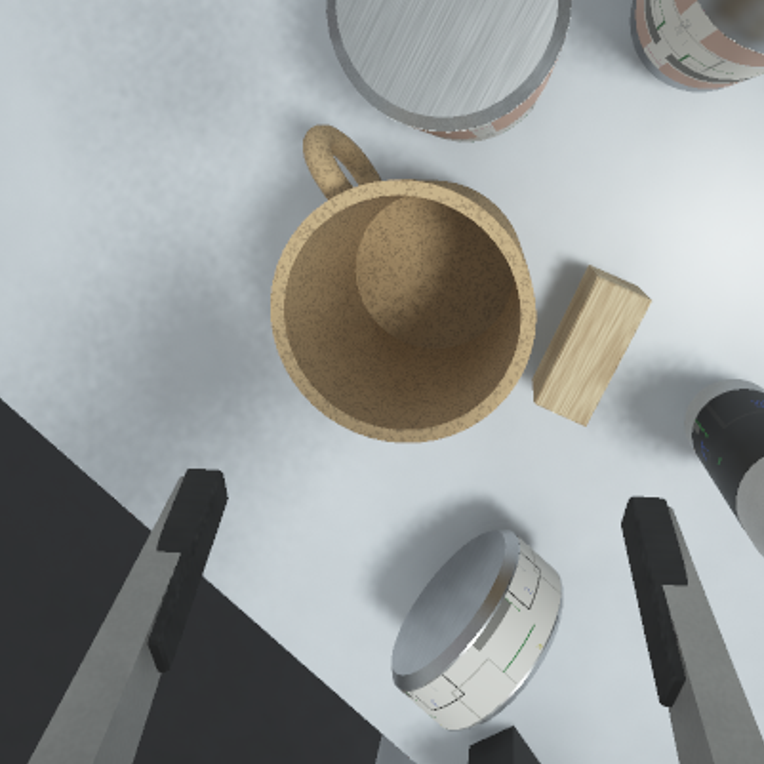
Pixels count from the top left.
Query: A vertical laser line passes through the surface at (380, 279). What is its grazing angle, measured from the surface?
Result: 90 degrees
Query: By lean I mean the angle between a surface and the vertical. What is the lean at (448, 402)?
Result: 1 degree
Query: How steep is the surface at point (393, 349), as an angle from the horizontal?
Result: 88 degrees
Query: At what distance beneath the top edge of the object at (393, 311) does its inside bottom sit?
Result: 10.2 cm
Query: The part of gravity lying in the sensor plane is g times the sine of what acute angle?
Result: 20 degrees
